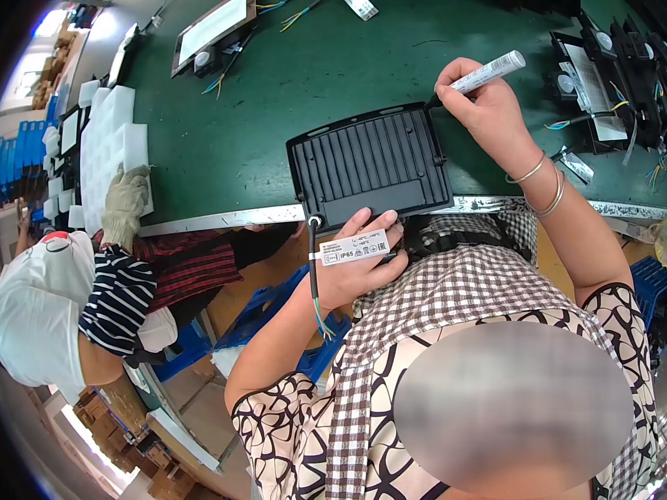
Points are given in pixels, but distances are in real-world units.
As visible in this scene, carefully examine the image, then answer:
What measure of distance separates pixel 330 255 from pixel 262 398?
202mm

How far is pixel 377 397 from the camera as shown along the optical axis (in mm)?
152

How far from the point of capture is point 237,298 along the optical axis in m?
1.480

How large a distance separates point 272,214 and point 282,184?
4.2 cm

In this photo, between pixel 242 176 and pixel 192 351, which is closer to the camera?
pixel 242 176

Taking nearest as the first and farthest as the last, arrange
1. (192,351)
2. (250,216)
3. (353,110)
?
(353,110) < (250,216) < (192,351)

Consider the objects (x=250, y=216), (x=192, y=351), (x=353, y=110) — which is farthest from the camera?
(x=192, y=351)

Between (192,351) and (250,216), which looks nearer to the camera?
(250,216)

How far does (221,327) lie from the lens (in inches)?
63.22

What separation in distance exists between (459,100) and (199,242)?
23.91 inches

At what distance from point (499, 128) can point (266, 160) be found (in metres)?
0.294

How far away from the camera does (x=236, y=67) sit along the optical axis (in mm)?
312

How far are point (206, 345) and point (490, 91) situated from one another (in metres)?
1.774

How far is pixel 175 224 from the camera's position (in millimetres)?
404

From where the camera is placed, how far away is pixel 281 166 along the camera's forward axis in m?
0.336

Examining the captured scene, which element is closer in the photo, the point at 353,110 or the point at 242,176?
the point at 353,110

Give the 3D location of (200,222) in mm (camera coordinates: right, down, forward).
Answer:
(-226, -46, 389)

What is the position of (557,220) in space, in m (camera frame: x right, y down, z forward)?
(0.222, -0.031, 0.182)

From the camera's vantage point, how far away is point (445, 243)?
29.6cm

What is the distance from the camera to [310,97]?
29.9cm

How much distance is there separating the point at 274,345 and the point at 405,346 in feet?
0.683

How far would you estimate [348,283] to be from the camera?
0.289 metres

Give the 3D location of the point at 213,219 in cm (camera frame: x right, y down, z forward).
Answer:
(-19.5, -4.8, 38.1)
